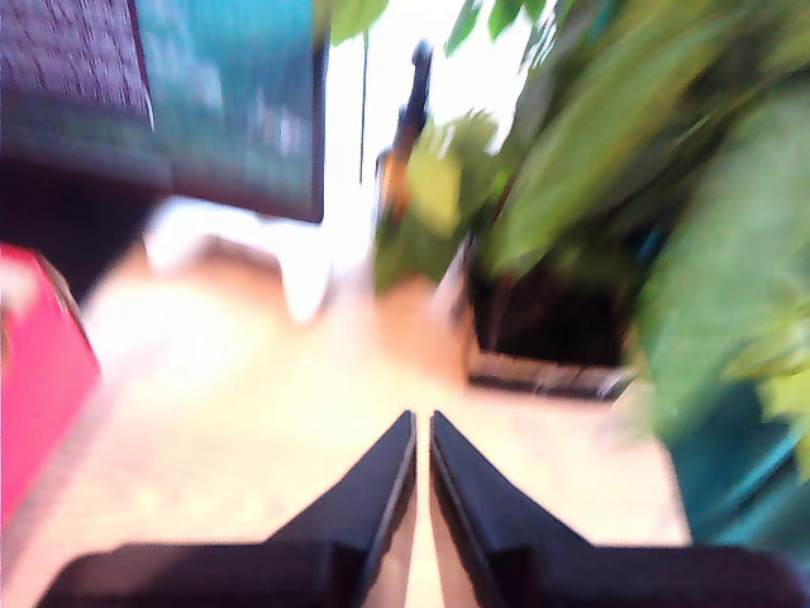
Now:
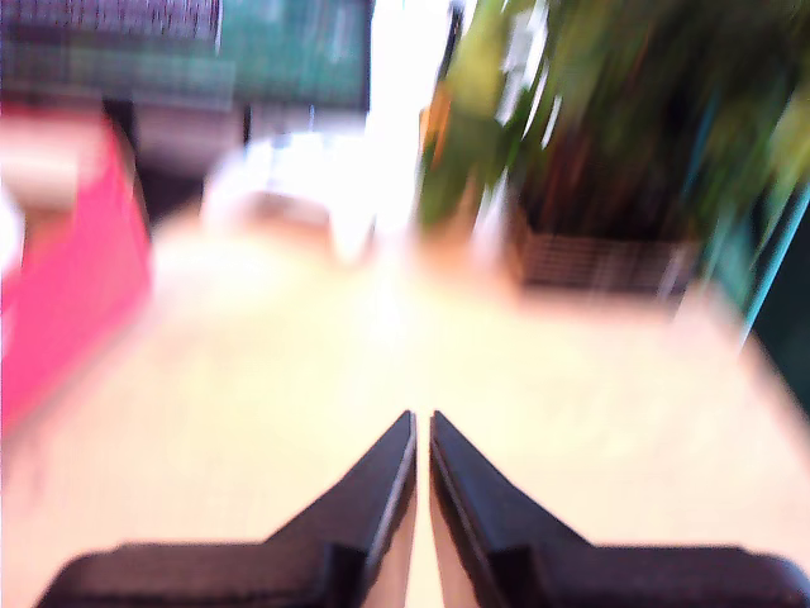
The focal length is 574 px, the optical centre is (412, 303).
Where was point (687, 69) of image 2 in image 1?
[643, 224]
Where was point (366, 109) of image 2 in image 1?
[318, 218]
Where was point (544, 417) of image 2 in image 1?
hidden
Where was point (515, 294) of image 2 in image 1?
[461, 385]
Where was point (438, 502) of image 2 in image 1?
on the gripper
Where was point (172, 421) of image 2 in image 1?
hidden
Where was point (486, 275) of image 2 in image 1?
[435, 357]
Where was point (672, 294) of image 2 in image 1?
[608, 396]
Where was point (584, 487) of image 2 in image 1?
out of view
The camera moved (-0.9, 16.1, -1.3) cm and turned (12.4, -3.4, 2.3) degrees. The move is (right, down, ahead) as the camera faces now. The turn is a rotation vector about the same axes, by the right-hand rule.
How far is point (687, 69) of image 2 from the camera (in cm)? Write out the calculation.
Same point in image 1: (643, 224)
Lens distortion: small
Corrected for the turn = (643, 224) rotated by (-12.4, 3.4, -2.3) degrees = (681, 338)
Shift in y = 338 − 69 = 269 px
Pixels from centre = 338 − 303 = 35 px
Depth = (focal length × move down − pixels from centre × move ahead) / shift = (574 × 16.1 − 35 × (-1.3)) / 269 = (9241.4 − (-45.5)) / 269 = 9286.9 / 269 = 34.5 cm
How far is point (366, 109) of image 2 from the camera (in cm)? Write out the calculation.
Same point in image 1: (318, 218)
Lens distortion: small
Corrected for the turn = (318, 218) rotated by (-12.4, 3.4, -2.3) degrees = (353, 346)
Shift in y = 346 − 109 = 237 px
Pixels from centre = 346 − 303 = 43 px
Depth = (focal length × move down − pixels from centre × move ahead) / shift = (574 × 16.1 − 43 × (-1.3)) / 237 = (9241.4 − (-55.9)) / 237 = 9297.3 / 237 = 39.2 cm
